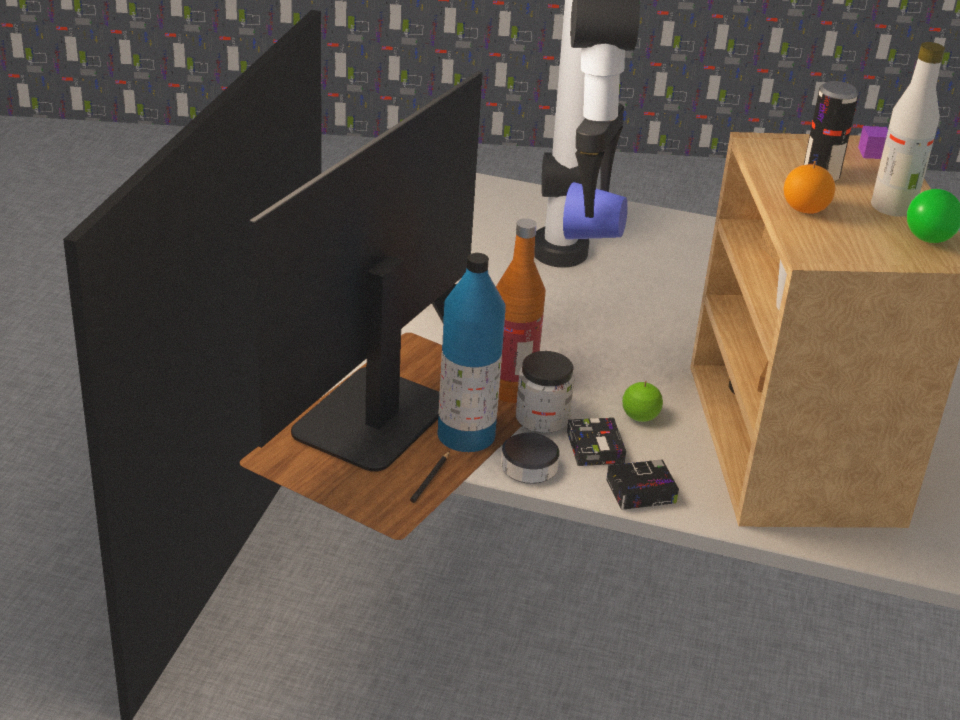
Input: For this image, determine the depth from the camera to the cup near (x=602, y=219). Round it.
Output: Approx. 7 feet
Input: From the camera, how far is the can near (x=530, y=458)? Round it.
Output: Approx. 7 feet
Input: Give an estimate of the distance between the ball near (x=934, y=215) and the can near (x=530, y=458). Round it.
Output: Approx. 2 feet
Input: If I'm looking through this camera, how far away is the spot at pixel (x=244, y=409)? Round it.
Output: Approx. 9 feet
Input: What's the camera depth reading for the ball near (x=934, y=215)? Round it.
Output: Approx. 6 feet
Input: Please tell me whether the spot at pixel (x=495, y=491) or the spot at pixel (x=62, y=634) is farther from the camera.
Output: The spot at pixel (x=62, y=634)
